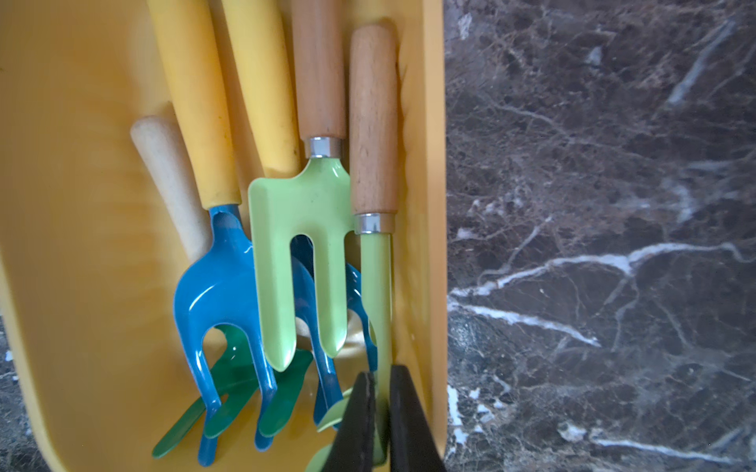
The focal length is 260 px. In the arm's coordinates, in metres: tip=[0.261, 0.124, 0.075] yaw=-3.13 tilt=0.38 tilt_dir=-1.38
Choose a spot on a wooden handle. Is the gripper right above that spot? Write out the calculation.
Wooden handle: at (374, 131)
Spot straight below the gripper: (388, 389)
Gap right in the picture ≈ -0.008 m
Gap up in the picture ≈ 0.088 m
Picture right, in the arm's axes = (cos(yaw), sin(yaw)) = (cos(-3.13), sin(-3.13)) = (-1.000, -0.012)
Picture up, in the arm's axes = (-sin(yaw), cos(yaw)) = (0.012, -1.000)
Move = gap right × picture right + gap up × picture up = -0.008 × (-1.000, -0.012) + 0.088 × (0.012, -1.000) = (0.009, -0.088) m
Target = tip + move = (0.261, 0.124) + (0.009, -0.088) = (0.270, 0.036) m
Distance to move = √(0.009² + (-0.088)²) = 0.088 m
Lined up (within 0.02 m)? 0.088 ≥ 0.02, so no
